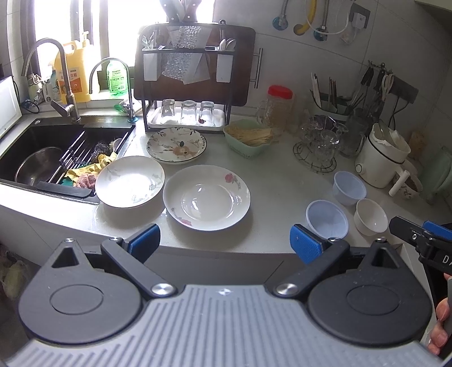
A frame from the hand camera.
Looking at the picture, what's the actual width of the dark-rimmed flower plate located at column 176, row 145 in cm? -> 18.5 cm
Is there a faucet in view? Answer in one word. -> Yes
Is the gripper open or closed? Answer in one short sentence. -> The gripper is open.
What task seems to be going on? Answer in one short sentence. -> Dishes seem to be being sorted or put away on a kitchen counter.
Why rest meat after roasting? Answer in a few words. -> So it keeps its juices
